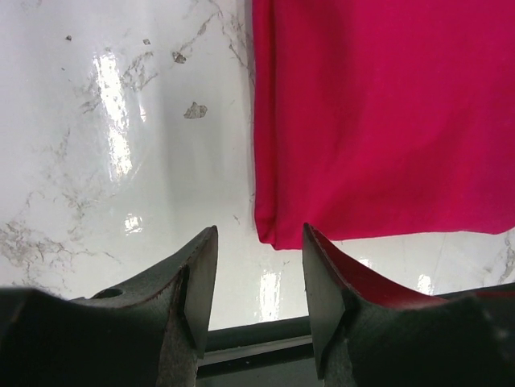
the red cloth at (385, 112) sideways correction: right: 0.060 metres
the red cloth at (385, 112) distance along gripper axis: 0.045 metres
